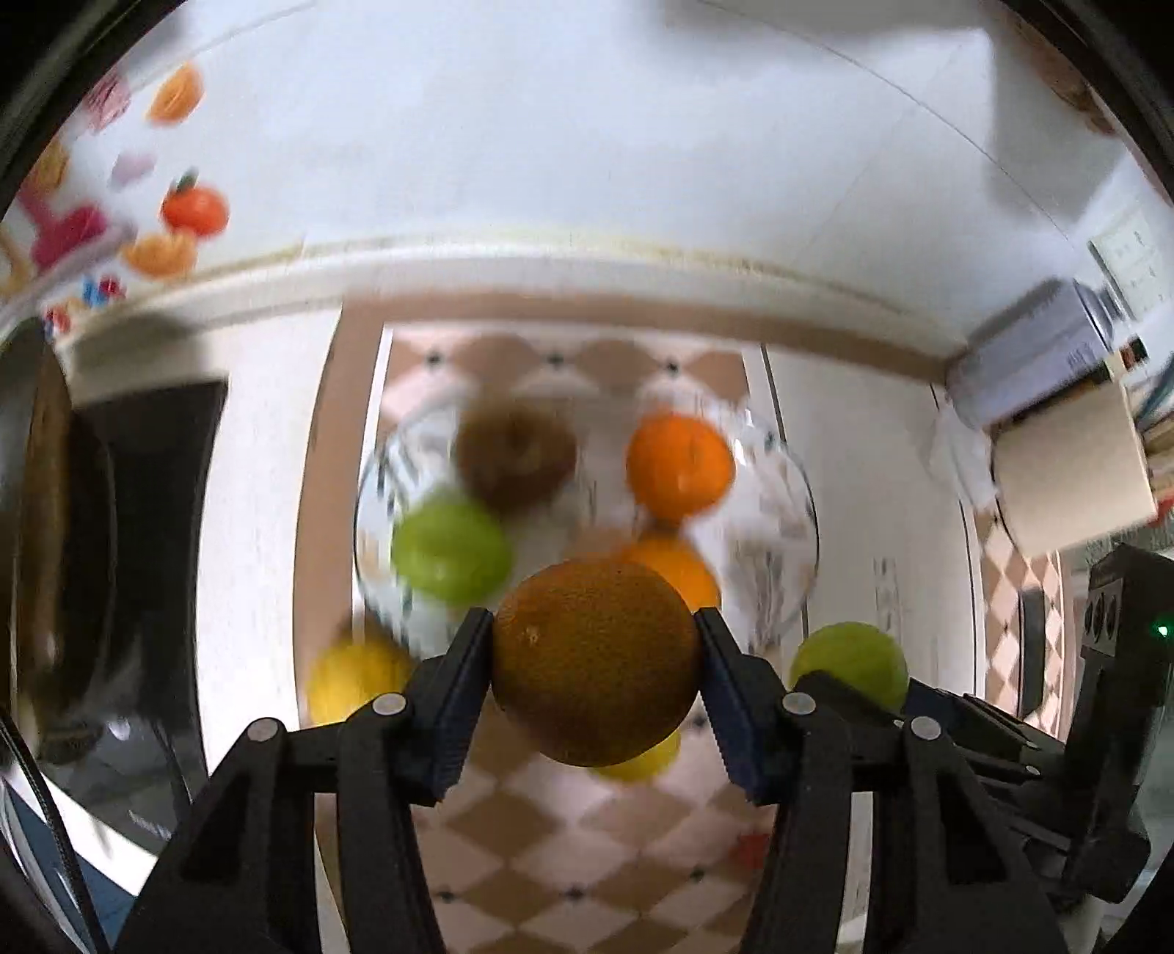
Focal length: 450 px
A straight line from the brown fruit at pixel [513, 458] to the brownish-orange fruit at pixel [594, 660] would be 13.4 cm long.
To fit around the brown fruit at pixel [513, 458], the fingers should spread 6.3 cm.
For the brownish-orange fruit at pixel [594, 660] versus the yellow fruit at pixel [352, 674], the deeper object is the yellow fruit.
